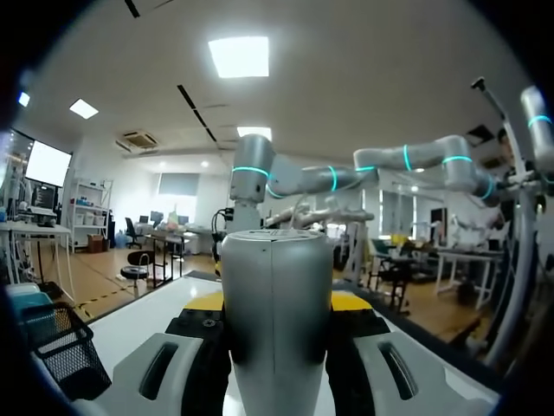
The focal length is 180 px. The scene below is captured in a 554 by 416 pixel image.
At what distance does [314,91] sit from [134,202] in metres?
5.133

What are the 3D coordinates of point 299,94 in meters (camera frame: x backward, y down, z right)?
(-1.977, -1.524, 0.238)

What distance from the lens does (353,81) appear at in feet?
5.197

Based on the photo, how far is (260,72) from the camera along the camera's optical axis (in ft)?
5.051

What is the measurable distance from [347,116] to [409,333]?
276.3cm

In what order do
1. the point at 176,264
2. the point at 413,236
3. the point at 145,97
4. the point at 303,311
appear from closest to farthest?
the point at 303,311, the point at 145,97, the point at 176,264, the point at 413,236

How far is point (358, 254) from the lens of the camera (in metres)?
2.096

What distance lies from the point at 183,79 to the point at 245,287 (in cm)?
251.9

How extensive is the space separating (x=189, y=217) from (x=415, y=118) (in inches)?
212.38

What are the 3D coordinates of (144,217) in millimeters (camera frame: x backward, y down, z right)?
(-4135, 102, -3878)

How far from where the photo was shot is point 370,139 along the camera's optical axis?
2798mm

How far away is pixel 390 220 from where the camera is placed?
13.767 ft

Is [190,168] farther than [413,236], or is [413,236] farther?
[190,168]

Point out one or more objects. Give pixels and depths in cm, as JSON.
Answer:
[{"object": "probe", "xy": [277, 303], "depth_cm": 6.6}]

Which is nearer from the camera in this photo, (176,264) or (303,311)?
(303,311)

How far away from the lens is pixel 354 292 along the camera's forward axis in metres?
0.567

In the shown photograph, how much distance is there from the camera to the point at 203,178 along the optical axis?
4.670 m

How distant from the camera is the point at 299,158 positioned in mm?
3987
